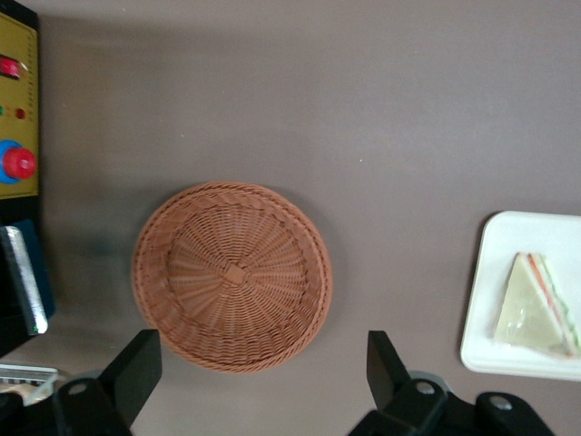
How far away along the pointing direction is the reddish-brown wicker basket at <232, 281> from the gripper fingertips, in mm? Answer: Around 373 mm to go.
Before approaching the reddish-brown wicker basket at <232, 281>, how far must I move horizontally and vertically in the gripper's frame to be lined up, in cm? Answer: You'd move 7.9 cm left and 10.1 cm down.
